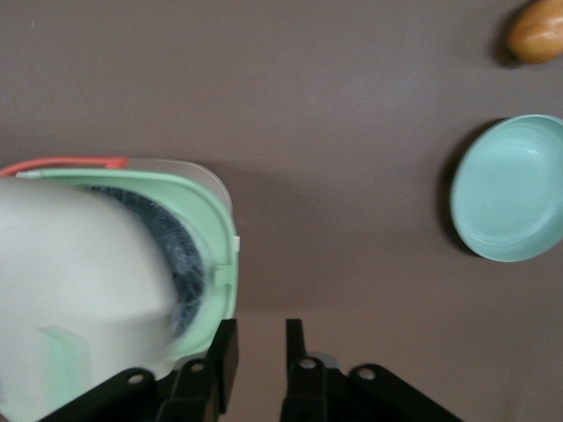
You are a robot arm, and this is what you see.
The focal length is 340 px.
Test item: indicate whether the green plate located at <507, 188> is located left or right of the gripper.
Right.
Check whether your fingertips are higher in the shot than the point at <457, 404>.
Yes.
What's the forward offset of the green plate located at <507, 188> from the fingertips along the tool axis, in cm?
~31 centimetres.
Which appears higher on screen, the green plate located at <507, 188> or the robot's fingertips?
The green plate located at <507, 188>.
